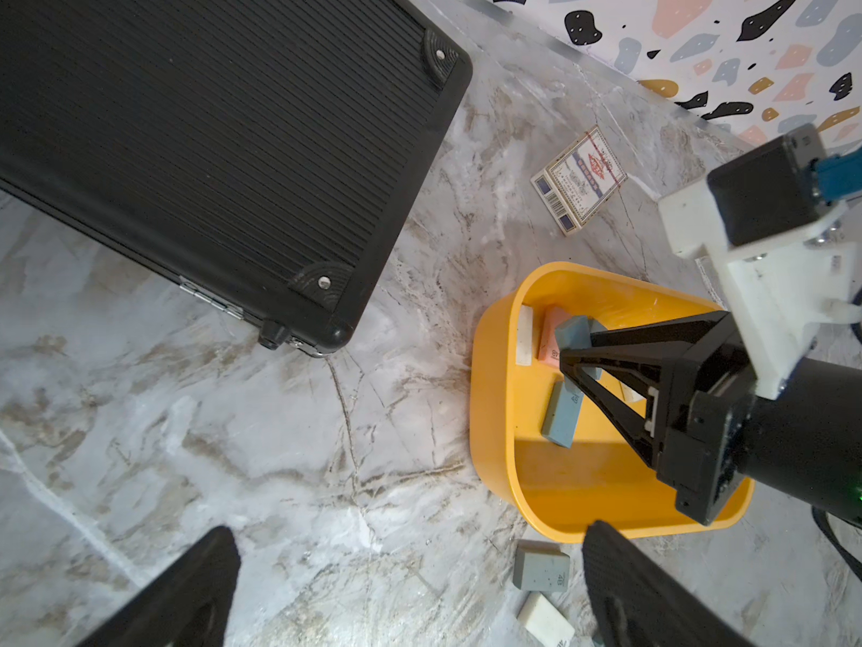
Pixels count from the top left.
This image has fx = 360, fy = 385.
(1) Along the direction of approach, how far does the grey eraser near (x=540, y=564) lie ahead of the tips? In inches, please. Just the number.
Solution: 4.2
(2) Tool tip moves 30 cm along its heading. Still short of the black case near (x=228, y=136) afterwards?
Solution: No
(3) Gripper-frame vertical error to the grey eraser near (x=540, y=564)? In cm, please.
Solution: 17.5 down
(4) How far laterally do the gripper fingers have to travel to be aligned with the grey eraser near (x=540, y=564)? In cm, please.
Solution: 9.6 right
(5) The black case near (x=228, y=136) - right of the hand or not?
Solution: No
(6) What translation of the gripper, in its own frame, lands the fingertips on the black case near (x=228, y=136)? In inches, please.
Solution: 3.5 left, 3.5 up, 5.3 forward
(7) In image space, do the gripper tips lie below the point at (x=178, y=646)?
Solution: No
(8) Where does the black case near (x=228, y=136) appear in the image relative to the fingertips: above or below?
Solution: Above
